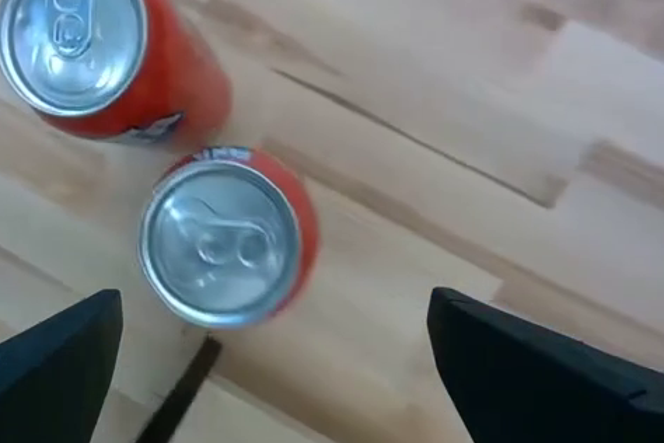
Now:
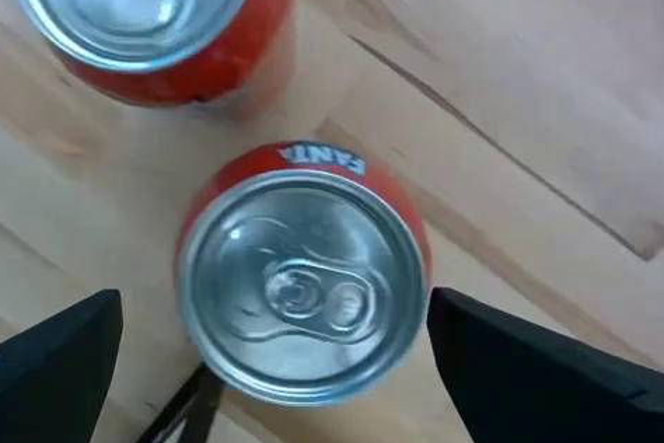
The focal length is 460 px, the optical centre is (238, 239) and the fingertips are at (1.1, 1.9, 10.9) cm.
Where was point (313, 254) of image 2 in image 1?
[224, 217]
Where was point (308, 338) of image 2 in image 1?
[232, 276]
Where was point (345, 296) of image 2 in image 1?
[250, 242]
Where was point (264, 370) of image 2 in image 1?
[208, 307]
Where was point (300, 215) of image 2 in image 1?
[212, 193]
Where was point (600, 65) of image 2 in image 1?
[468, 57]
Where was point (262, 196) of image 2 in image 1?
[184, 186]
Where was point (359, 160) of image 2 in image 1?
[247, 151]
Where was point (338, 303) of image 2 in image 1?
[246, 248]
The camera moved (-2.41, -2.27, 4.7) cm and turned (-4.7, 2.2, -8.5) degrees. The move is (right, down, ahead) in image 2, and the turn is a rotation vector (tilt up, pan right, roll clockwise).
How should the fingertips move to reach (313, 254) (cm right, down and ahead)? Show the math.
Match in image 1: (224, 217)
Lens distortion: small
Without the rotation = (224, 217) rotated by (4.7, -2.2, 8.5) degrees = (212, 176)
Shift in x = 212 - 313 = -101 px
Pixels from centre = 212 - 238 = -26 px
Depth = (focal length × move right - pixels from centre × move ahead) / shift = (460 × (-2.41) - (-26) × 4.7) / (-101) = (-1108.6 - (-122.2)) / (-101) = -986.4 / (-101) = 9.8 cm
Right of the camera = (x - centre x) × depth / focal length = (313 - 238) × 9.8 / 460 = 1.6 cm
Down from the camera = (y - centre y) × depth / focal length = (254 - 239) × 9.8 / 460 = 0.3 cm
Offset = (right, down, depth) - fingertips = (1.6, 0.3, 9.8) - (1.1, 1.9, 10.9) = (0.5, -1.6, -1.1) cm
Between the fingers? no
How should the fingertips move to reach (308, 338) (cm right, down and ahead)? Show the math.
Match in image 1: (232, 276)
Lens distortion: small
Without the rotation = (232, 276) rotated by (4.7, -2.2, 8.5) degrees = (212, 236)
Shift in y = 236 - 338 = -102 px
Pixels from centre = 236 - 239 = -3 px
Depth = (focal length × move down - pixels from centre × move ahead) / shift = (460 × (-2.27) - (-3) × 4.7) / (-102) = (-1044.2 - (-14.1)) / (-102) = -1030.1 / (-102) = 10.1 cm
Right of the camera = (x - centre x) × depth / focal length = (308 - 238) × 10.1 / 460 = 1.5 cm
Down from the camera = (y - centre y) × depth / focal length = (338 - 239) × 10.1 / 460 = 2.2 cm
Offset = (right, down, depth) - fingertips = (1.5, 2.2, 10.1) - (1.1, 1.9, 10.9) = (0.4, 0.3, -0.8) cm
Between the fingers? yes
